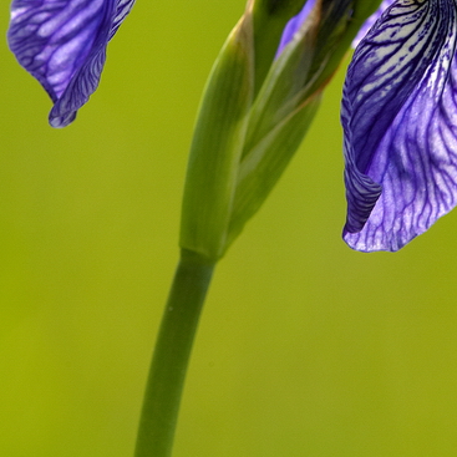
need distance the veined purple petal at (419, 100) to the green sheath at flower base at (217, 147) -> Approx. 2.4 cm
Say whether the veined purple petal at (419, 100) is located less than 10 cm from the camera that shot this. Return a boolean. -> False
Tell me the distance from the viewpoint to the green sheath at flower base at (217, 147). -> Approx. 18.4 cm
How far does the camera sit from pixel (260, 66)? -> Approx. 18.6 cm
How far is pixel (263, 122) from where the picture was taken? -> Approx. 18.9 cm
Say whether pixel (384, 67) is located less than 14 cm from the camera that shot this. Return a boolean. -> False
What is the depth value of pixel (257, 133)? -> Approx. 18.8 cm
